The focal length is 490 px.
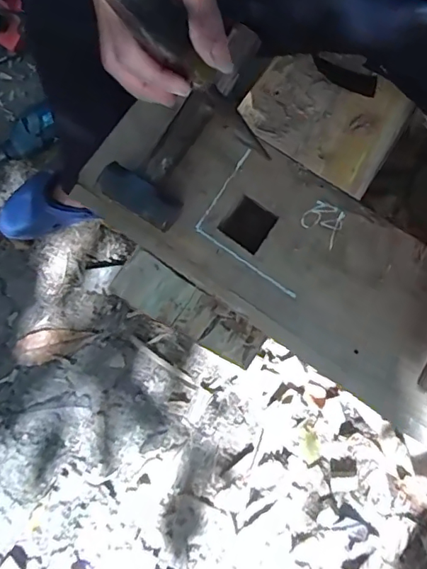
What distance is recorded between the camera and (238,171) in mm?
528

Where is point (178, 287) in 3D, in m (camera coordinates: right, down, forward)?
(-0.034, -0.004, 0.537)

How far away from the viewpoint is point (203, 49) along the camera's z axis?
275 millimetres

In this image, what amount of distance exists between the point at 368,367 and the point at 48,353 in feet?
2.112

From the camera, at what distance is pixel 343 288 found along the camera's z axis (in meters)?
0.515

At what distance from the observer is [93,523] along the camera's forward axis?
3.149 ft

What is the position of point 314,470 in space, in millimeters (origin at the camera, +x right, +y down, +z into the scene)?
(176, 292, 902)

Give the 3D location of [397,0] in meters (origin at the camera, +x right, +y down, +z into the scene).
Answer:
(0.182, -0.280, 0.421)

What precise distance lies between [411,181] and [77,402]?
2.347 feet

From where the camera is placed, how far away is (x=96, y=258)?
37.71 inches

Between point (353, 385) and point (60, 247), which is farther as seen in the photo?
point (60, 247)

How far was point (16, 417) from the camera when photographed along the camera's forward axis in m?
0.986

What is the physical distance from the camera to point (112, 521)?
0.948 metres

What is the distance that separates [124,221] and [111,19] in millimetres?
291

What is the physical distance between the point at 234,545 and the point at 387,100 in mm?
750

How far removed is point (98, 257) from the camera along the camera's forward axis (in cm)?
95.9

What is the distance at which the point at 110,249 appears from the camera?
0.957 m

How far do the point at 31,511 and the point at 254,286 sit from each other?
2.189 feet

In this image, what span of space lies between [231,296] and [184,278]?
0.052m
